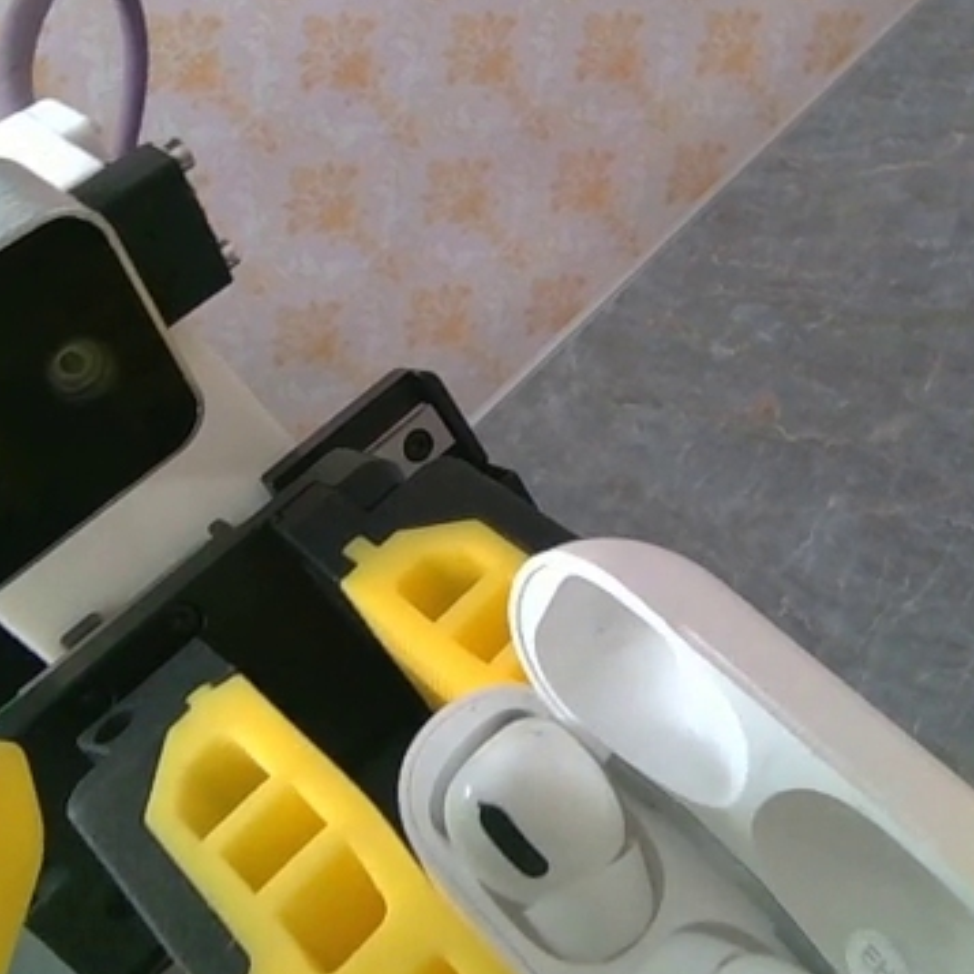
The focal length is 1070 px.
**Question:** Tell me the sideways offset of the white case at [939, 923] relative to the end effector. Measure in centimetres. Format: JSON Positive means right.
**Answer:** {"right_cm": 3.2}

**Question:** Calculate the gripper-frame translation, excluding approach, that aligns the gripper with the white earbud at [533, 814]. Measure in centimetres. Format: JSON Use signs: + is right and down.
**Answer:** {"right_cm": 0.0, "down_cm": 0.2}

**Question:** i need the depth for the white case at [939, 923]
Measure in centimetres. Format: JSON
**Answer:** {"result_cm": 8.2}

